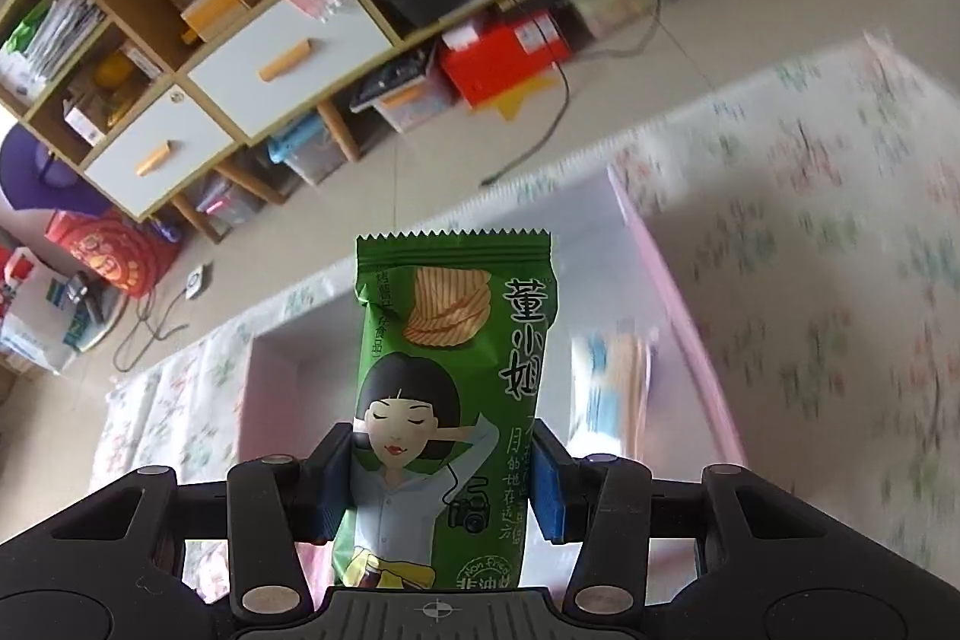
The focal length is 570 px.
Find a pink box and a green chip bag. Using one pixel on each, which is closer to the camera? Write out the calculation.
Pink box: at (675, 308), depth ≈ 23.3 cm
Green chip bag: at (450, 404), depth ≈ 10.9 cm
Compare the depths: 10.9 < 23.3
Closer to the camera: green chip bag
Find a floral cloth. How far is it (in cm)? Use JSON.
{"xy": [880, 267], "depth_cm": 20.9}
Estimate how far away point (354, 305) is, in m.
0.339
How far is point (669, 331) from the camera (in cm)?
25.4
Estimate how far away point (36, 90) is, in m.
0.918
